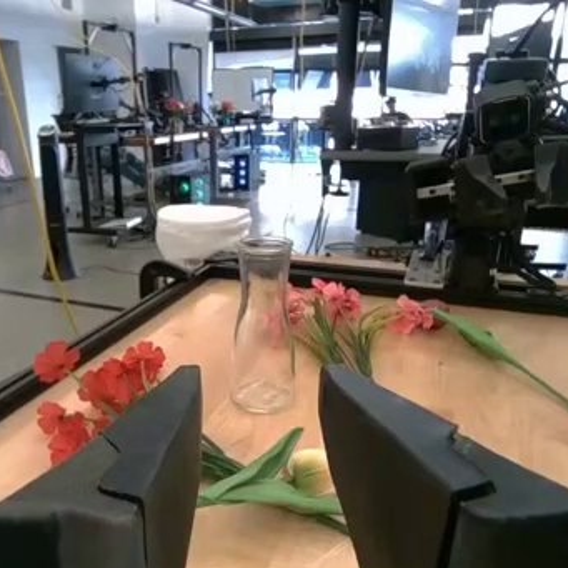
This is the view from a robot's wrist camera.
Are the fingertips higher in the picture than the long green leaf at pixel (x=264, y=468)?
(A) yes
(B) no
(A) yes
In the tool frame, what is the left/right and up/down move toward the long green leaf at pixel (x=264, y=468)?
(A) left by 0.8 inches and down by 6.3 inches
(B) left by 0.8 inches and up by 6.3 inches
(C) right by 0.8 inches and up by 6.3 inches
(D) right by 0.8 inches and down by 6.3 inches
(D) right by 0.8 inches and down by 6.3 inches
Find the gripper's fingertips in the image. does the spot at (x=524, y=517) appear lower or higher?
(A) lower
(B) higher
(A) lower
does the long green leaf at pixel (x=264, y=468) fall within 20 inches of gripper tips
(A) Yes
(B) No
(A) Yes
